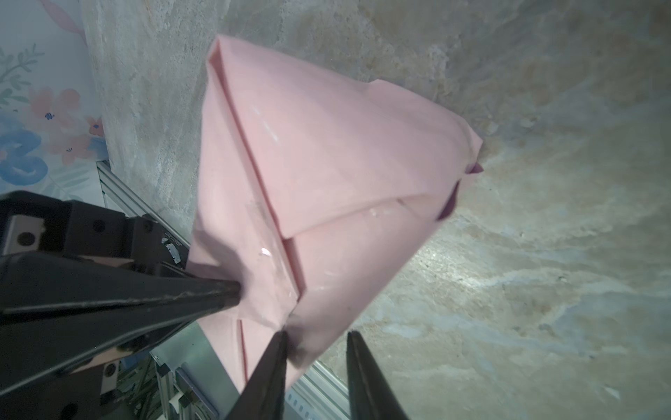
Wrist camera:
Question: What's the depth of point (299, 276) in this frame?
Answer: about 8.1 cm

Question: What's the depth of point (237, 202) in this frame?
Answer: about 8.4 cm

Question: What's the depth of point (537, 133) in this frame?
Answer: about 13.2 cm

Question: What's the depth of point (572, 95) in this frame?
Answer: about 12.1 cm

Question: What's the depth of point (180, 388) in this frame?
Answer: about 63.8 cm

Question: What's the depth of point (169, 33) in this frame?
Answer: about 27.7 cm

